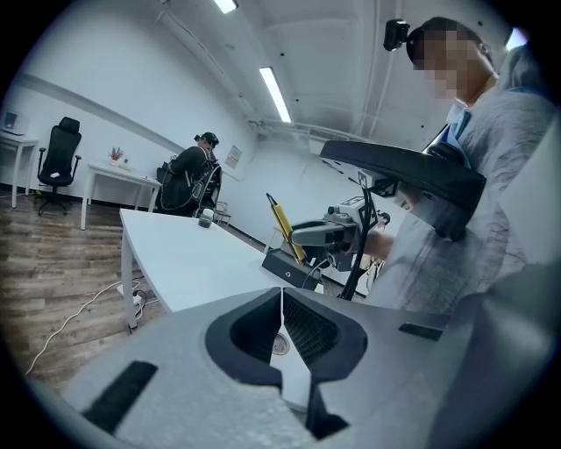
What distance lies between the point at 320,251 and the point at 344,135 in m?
2.987

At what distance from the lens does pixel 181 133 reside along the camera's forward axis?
1.919m

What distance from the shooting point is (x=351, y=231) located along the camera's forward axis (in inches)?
8.98

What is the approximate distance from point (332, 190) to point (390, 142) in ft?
6.016

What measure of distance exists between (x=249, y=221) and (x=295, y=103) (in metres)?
3.222

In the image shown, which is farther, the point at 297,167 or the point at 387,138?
the point at 297,167

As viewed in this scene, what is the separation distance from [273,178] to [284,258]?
345.0cm

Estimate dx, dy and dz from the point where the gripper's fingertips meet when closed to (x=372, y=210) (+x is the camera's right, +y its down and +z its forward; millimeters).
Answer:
(176, -82, 122)

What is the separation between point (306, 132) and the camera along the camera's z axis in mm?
2779

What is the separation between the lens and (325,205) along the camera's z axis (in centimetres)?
318.7

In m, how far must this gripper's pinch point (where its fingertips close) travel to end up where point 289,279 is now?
0.433

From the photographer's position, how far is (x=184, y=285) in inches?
10.63

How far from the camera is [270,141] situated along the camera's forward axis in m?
3.825

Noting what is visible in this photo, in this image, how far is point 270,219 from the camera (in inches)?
142.23

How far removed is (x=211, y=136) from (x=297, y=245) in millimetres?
1622

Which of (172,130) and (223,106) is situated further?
(223,106)

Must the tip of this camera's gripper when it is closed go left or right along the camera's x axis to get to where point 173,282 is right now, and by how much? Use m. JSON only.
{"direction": "left", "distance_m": 0.265}

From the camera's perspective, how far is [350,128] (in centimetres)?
239.5

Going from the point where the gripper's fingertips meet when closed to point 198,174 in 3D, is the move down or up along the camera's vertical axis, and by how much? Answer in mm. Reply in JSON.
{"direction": "up", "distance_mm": 549}

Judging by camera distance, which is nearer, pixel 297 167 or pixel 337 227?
pixel 337 227

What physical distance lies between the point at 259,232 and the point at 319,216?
5.562 ft

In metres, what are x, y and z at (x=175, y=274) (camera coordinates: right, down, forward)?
(-0.272, 0.132, 0.284)

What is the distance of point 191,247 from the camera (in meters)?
0.456

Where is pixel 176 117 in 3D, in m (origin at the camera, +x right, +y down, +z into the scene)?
(-1.895, -1.985, 1.666)

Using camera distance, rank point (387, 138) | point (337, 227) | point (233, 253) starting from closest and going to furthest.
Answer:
point (337, 227) → point (233, 253) → point (387, 138)

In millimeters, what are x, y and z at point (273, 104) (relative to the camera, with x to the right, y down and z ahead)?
(-148, -2760, 2441)

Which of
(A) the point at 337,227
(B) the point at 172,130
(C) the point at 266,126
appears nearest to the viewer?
(A) the point at 337,227
